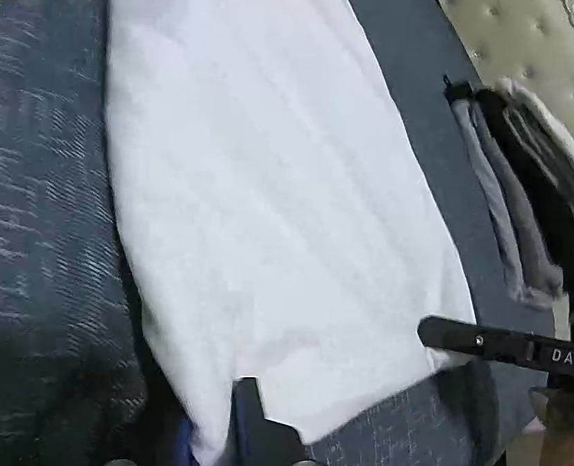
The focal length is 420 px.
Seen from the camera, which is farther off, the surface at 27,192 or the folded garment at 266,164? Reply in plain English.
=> When the surface at 27,192 and the folded garment at 266,164 are compared by camera distance, the farther is the folded garment at 266,164.
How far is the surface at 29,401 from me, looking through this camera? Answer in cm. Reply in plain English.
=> The distance from the camera to the surface at 29,401 is 7.9 centimeters.
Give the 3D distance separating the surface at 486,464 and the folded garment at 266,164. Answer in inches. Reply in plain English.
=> Going straight from the surface at 486,464 to the folded garment at 266,164 covers 12.9 inches.
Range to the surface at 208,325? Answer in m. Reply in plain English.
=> The surface at 208,325 sits 0.120 meters from the camera.
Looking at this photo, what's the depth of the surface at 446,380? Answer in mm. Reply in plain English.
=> The surface at 446,380 sits 270 millimeters from the camera.
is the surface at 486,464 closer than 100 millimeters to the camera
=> no
